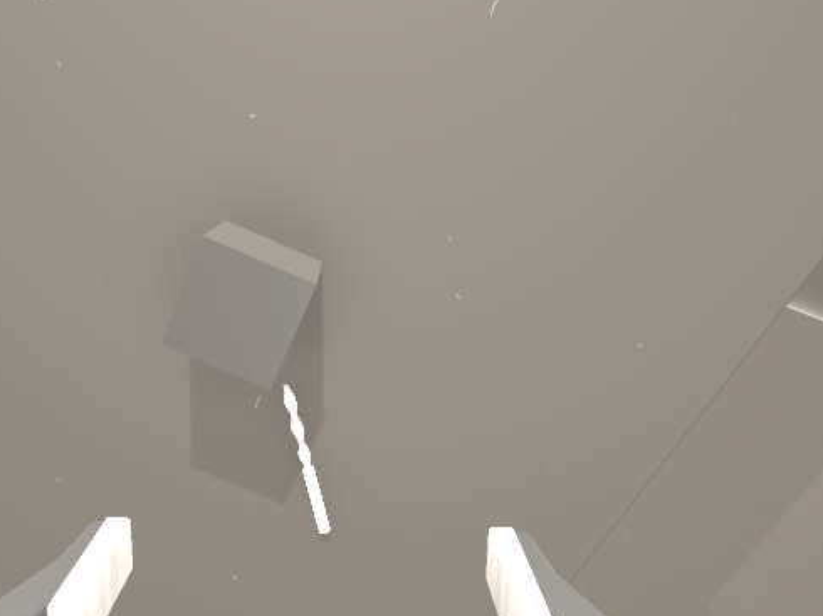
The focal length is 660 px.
What is the fingertip distance to the block at pixel [242, 302]? Measure in inches. 4.5 inches
L/R offset to the drill bit at pixel [306, 462] from the tips? Measure in inches. Left by 0.4 inches
For alignment with the point at [417, 52], what lateral step should the arm take? Measure in inches. Right by 1.5 inches
How do I reposition the tool tip sideways and up or down so it's aimed at the point at [252, 187]? Measure in inches. Left by 1.4 inches; up by 3.3 inches
Is the point at [319, 534] less than 3 inches away from the gripper tips or not? No
